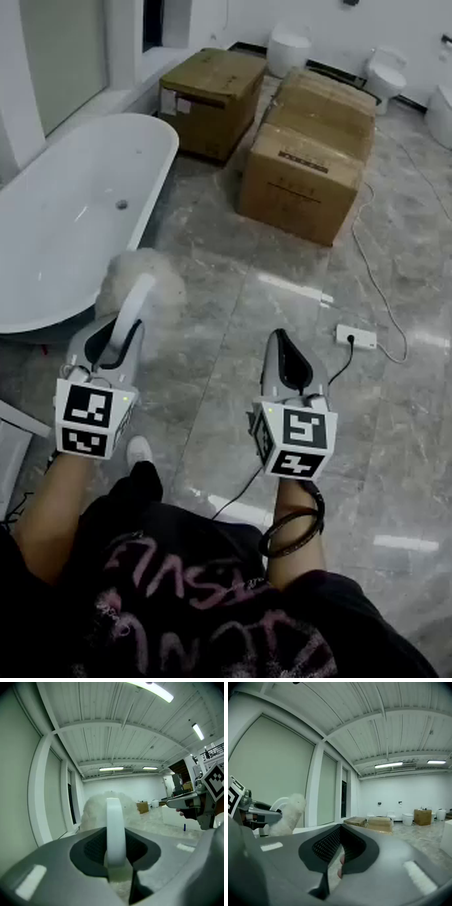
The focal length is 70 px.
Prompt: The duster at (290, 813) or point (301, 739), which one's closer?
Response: The duster at (290, 813).

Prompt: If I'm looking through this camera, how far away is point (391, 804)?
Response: Around 2.8 m.

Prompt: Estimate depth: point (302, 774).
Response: Around 1.3 m.

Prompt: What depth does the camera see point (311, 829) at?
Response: Around 1.1 m.

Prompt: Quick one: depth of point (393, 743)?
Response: Around 1.4 m.

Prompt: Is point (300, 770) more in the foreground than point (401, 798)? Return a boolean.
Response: True

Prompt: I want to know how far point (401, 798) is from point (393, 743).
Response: Around 2.5 m.

